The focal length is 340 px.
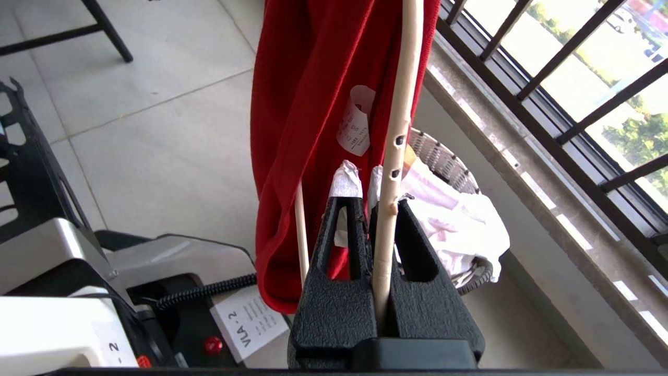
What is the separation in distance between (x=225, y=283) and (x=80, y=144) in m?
0.68

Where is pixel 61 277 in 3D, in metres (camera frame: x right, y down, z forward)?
(-0.284, 0.092, 0.346)

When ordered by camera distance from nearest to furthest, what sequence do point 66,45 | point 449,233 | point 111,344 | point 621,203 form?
point 111,344, point 449,233, point 621,203, point 66,45

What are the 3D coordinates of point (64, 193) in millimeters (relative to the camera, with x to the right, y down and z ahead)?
(-314, 5, 388)

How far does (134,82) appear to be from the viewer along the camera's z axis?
1.03 m

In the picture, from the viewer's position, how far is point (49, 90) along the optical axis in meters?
0.98

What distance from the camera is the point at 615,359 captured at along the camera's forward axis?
0.76m

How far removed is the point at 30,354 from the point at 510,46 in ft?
3.06

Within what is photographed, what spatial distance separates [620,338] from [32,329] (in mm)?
981

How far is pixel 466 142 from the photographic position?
0.83 metres

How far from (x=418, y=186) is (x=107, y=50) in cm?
107.0

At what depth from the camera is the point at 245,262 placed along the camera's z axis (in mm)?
612

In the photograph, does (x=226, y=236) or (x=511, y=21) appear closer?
(x=511, y=21)

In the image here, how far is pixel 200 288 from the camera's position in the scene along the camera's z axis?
576 millimetres

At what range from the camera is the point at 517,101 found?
75.9 cm

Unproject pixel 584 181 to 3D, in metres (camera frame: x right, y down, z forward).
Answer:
(0.525, -0.015, 0.709)

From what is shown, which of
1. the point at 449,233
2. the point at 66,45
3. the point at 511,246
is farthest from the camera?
the point at 66,45

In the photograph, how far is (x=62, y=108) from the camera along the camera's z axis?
0.96m

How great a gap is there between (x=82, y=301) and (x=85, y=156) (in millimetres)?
775

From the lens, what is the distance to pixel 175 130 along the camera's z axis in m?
0.99

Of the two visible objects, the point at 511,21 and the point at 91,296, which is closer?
the point at 91,296

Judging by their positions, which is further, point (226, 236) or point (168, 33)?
point (168, 33)

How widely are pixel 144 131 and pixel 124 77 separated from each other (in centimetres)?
21.1
